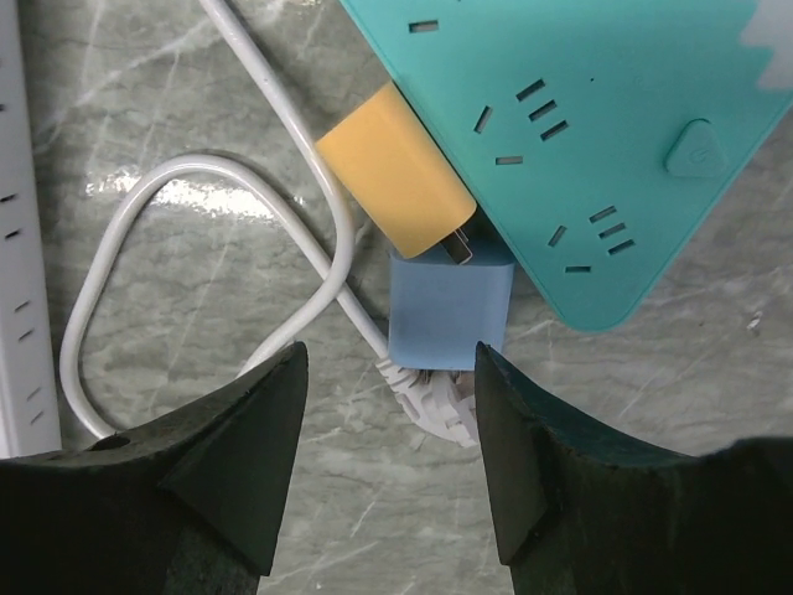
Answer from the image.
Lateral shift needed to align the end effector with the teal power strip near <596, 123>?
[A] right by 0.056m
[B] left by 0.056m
A
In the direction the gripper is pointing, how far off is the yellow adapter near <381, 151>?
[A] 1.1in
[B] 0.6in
A
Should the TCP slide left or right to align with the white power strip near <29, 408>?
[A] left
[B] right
A
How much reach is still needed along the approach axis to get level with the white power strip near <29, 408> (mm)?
9mm
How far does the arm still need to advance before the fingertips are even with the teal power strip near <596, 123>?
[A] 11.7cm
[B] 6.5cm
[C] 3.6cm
C
